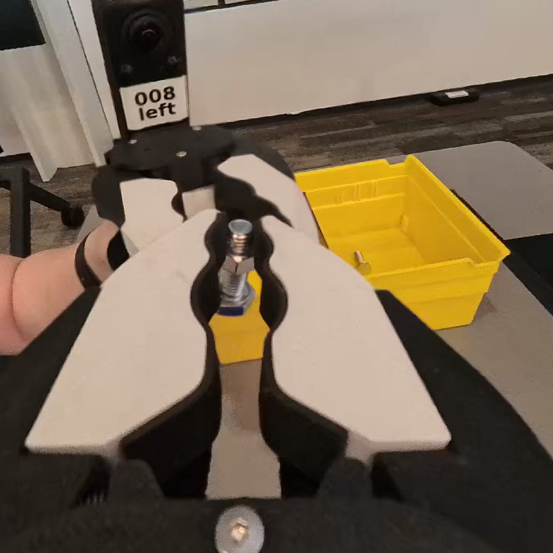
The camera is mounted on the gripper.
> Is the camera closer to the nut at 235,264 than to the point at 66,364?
no
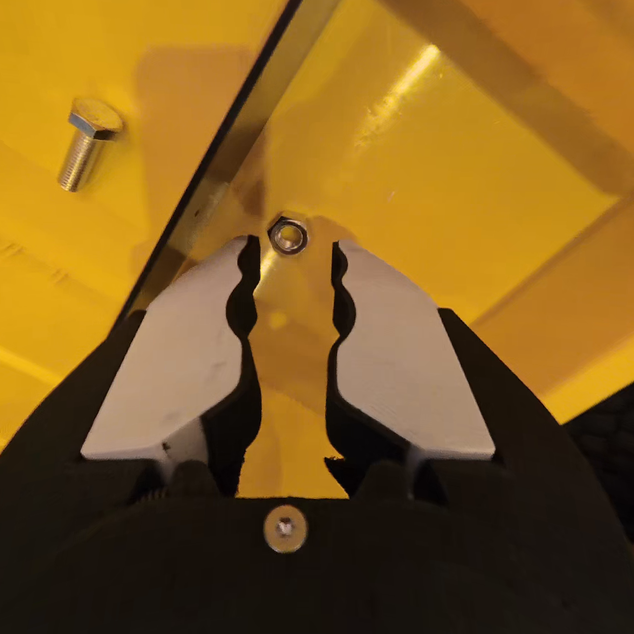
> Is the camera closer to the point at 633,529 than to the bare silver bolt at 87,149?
no
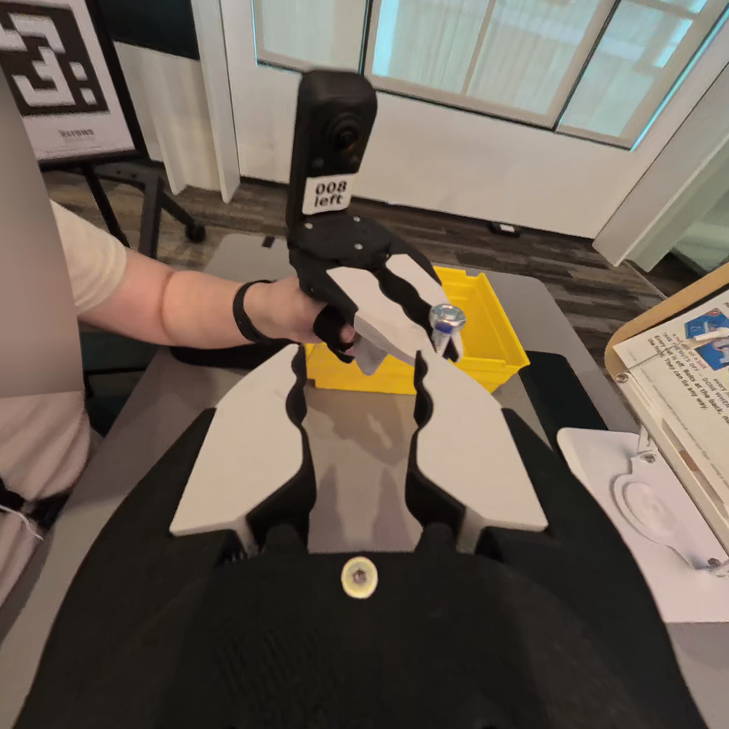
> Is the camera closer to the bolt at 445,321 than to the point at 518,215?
yes
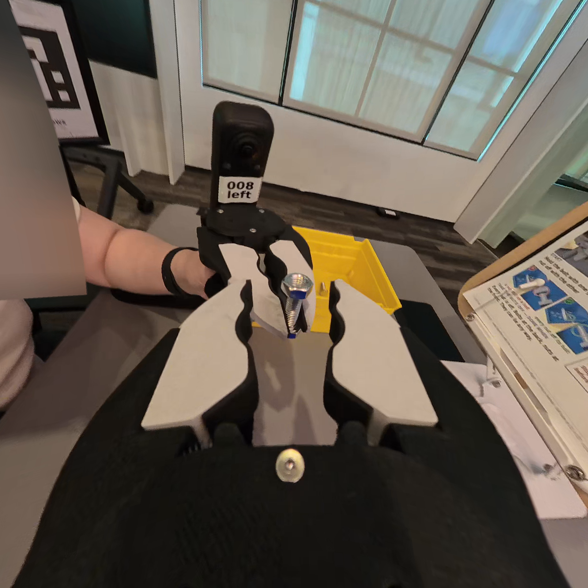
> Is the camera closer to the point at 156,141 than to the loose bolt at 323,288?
no
